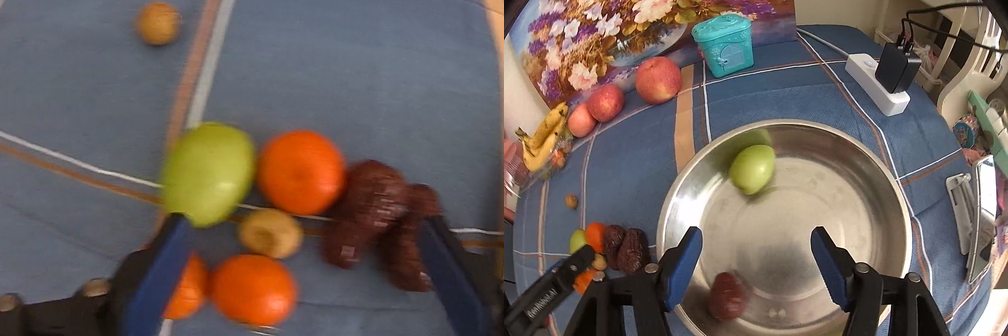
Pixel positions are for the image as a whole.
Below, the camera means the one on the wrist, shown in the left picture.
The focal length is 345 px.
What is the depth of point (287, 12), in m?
0.207
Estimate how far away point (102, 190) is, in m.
0.158
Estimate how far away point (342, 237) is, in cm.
15.2
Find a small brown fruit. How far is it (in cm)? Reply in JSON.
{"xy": [269, 232], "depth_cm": 14.7}
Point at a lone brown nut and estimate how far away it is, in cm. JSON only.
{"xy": [157, 22], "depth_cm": 17.7}
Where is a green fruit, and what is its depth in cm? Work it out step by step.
Location: (209, 173)
Endpoints: (167, 154), (248, 193)
Apparent span = √((248 − 167)² + (193 − 154)²) = 90 px
Physical span ≈ 4.0 cm
Distance = focal length × physical span / apparent span = 345 × 4.0 / 90 = 15.3 cm
